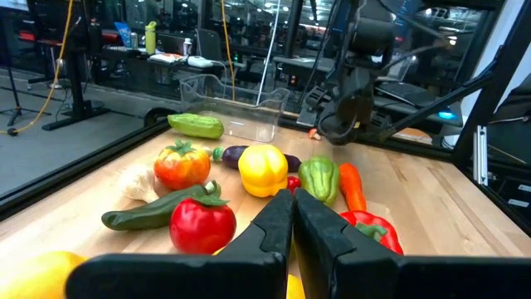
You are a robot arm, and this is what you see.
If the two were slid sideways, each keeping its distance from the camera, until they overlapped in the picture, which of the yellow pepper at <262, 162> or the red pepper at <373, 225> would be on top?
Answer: the red pepper
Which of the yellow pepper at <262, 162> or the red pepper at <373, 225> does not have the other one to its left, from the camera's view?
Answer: the yellow pepper
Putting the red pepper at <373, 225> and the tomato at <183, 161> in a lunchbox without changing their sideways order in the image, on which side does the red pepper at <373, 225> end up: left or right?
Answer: right
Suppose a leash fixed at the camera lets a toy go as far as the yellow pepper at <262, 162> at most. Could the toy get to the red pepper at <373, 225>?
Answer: yes
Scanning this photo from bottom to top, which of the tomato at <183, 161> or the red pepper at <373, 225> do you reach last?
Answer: the tomato
